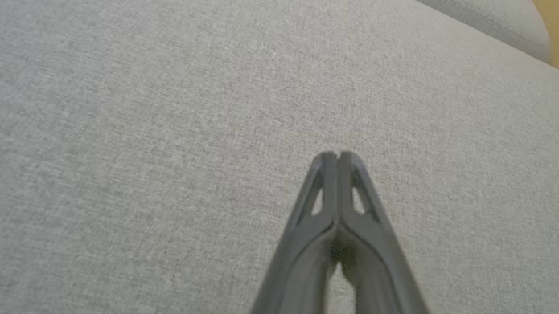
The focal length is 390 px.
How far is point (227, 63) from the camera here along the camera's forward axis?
237 mm

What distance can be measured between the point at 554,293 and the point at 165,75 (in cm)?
25.8

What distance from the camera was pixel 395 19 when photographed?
34.7 cm

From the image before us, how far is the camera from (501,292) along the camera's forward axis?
0.682 ft

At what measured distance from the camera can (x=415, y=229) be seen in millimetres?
212

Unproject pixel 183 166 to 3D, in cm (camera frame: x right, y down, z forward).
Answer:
(-4.4, 0.4, 19.2)

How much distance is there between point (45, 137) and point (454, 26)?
388mm

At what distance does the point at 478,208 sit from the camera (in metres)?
0.234

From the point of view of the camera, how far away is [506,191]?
0.250 m

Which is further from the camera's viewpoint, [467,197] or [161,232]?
[467,197]

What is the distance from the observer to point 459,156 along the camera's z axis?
256mm

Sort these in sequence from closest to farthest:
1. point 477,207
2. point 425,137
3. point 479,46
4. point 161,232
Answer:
1. point 161,232
2. point 477,207
3. point 425,137
4. point 479,46

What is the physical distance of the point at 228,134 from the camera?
0.209 metres

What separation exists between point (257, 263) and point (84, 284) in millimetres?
66

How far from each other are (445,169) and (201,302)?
16.5 centimetres

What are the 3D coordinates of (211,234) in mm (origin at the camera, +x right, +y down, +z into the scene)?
(-29, 34, 179)

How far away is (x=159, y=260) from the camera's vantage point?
0.553 ft

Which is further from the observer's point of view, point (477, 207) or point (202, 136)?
point (477, 207)

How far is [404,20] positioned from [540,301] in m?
0.262

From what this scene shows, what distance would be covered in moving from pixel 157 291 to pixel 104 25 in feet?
0.487

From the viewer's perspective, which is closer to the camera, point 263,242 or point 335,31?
point 263,242

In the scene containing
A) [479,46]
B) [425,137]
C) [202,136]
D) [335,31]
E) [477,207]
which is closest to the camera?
[202,136]

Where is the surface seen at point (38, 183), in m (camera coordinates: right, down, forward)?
(-0.096, 0.010, 0.170)
